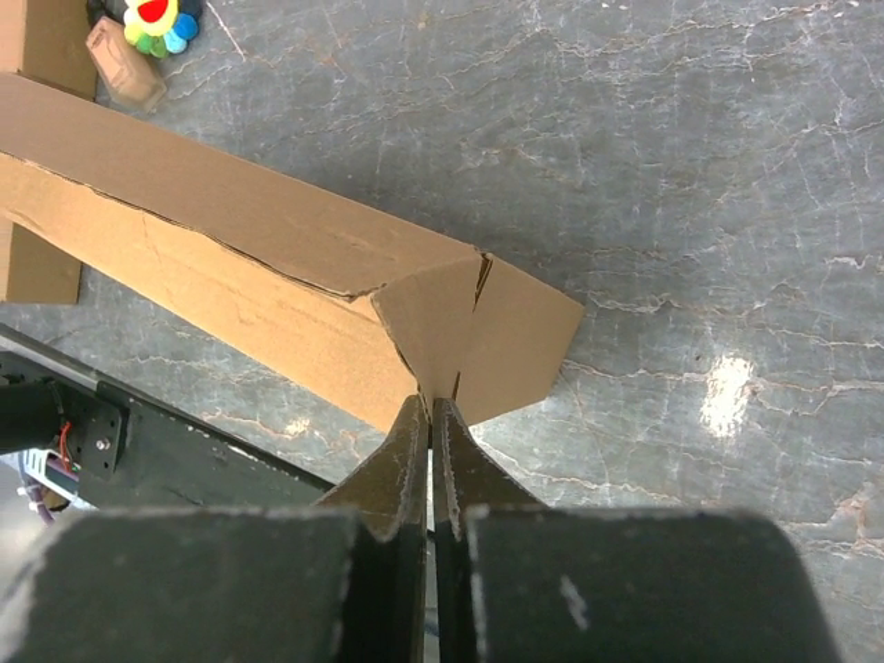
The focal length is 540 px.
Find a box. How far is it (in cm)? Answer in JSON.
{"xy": [361, 270], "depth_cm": 14.0}
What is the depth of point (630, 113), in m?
0.304
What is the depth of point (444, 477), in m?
0.092
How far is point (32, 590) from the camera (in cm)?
3.1
